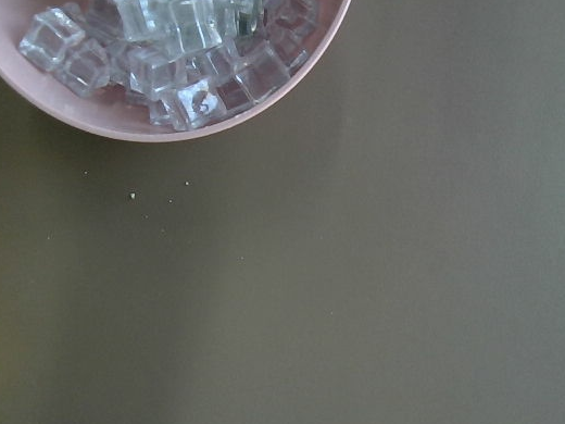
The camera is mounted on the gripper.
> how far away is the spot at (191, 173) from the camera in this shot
0.33 metres
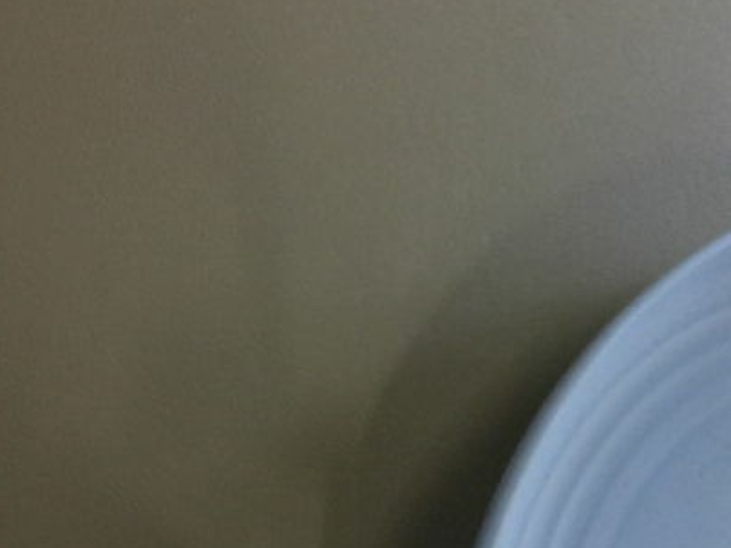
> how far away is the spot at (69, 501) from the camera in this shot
0.15 metres
